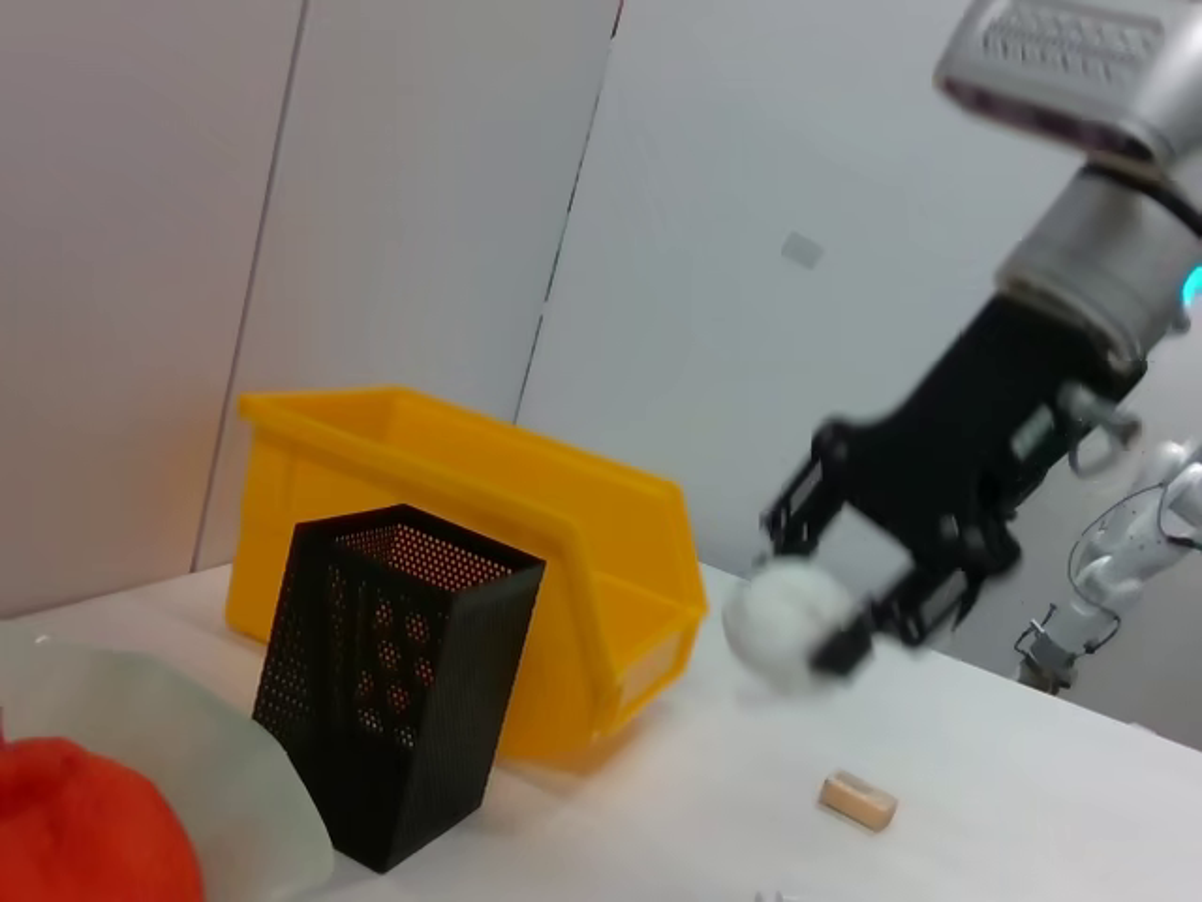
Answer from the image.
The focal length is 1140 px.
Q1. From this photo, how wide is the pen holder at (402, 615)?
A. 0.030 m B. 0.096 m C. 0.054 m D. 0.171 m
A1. B. 0.096 m

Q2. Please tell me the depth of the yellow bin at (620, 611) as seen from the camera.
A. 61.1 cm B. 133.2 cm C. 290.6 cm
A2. A. 61.1 cm

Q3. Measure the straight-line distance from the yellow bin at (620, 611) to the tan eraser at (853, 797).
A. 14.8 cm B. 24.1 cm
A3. A. 14.8 cm

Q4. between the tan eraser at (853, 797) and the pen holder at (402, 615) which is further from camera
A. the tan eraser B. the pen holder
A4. A. the tan eraser

